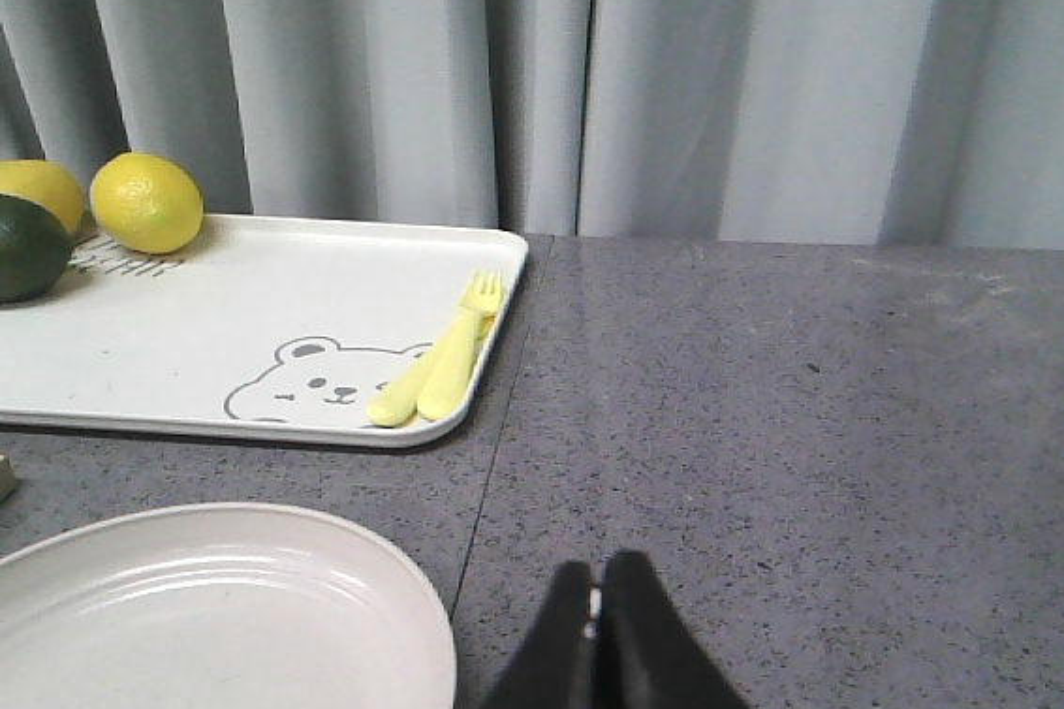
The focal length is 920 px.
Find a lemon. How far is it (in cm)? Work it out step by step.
Position in the image: (147, 204)
Edge pixels: (146, 155), (146, 252)
Size in pixels = 252 - 155 = 97 px
Physical size ≈ 6.5 cm
Distance = focal length × physical size / size in pixels = 920 × 6.5 / 97 = 61.6 cm
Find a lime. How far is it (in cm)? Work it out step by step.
Position in the image: (34, 241)
Edge pixels: (36, 204), (36, 294)
Size in pixels = 294 - 204 = 90 px
Physical size ≈ 5.4 cm
Distance = focal length × physical size / size in pixels = 920 × 5.4 / 90 = 55.2 cm
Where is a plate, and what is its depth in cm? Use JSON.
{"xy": [232, 670], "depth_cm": 33.4}
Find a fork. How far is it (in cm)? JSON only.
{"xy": [444, 388], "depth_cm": 48.0}
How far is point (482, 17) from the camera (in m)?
0.641
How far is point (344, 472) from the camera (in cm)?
43.8
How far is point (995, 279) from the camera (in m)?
0.649
